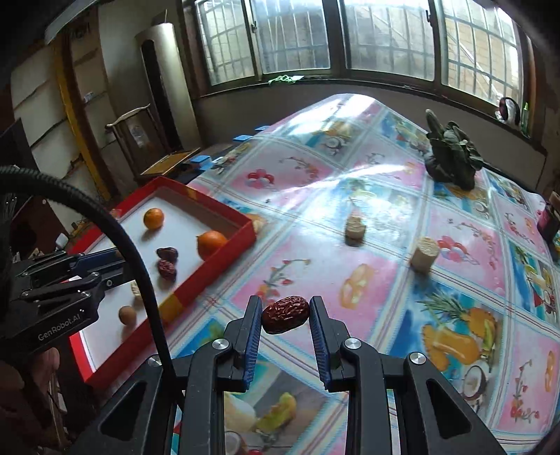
[request] Tell me the distance from the viewpoint to point (263, 168). Tell me briefly.
[reply] 34.6 cm, roughly.
[request] how far between point (290, 187) and point (314, 146)
Tell me briefly.
[reply] approx 10.5 cm
[request] what depth is point (330, 366) at
Tell me briefly.
[reply] The depth is 7.0 cm.
[request] Find the distance between point (314, 146) and the camera. Tell me briefly.
[reply] I'd say 35.9 cm.
[request] Point (290, 187) or point (218, 76), which one's closer? Tell me briefly.
[reply] Point (290, 187) sits closer.
[request] which is deeper point (399, 319) or point (272, 425)
Tell me briefly.
[reply] Point (399, 319), it's more distant.
